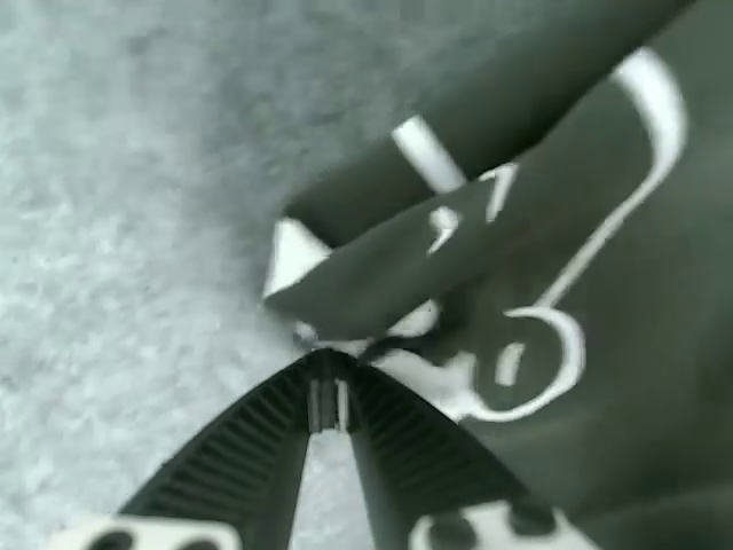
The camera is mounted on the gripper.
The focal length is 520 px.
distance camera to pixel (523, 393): 124 mm
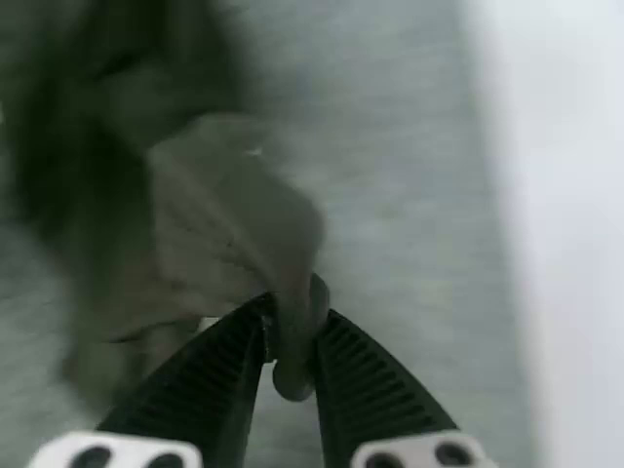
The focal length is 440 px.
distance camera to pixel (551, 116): 384 mm
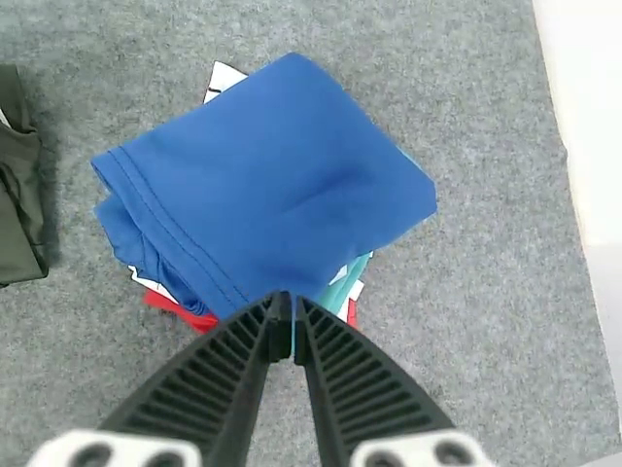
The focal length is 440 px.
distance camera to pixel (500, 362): 391 mm
